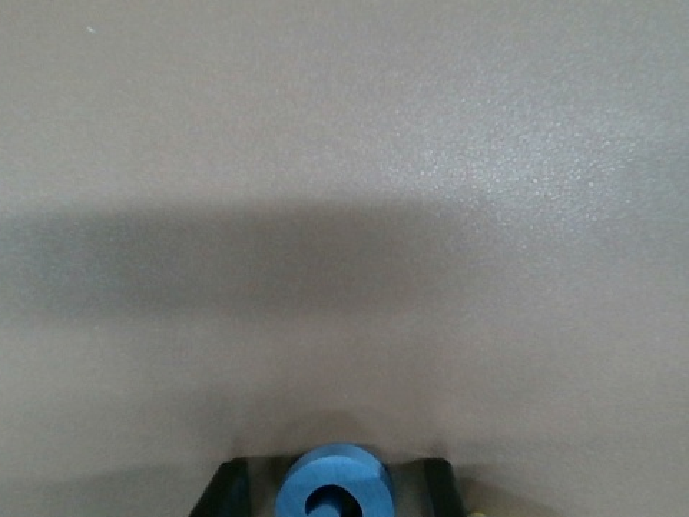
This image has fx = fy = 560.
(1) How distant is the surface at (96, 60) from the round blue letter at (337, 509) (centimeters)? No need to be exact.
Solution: approximately 13 centimeters
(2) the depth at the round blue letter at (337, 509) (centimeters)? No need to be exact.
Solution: approximately 15 centimeters
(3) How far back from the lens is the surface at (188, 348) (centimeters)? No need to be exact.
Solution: approximately 15 centimeters
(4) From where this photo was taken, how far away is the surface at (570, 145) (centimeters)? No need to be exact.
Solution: approximately 14 centimeters
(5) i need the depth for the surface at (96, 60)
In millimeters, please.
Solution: approximately 145 millimeters
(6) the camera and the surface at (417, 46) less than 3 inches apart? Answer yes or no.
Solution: no
